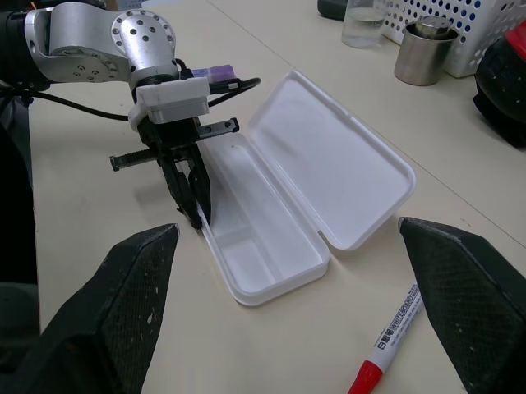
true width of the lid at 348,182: 10 centimetres
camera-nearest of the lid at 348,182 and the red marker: the red marker
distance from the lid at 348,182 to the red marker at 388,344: 13 centimetres
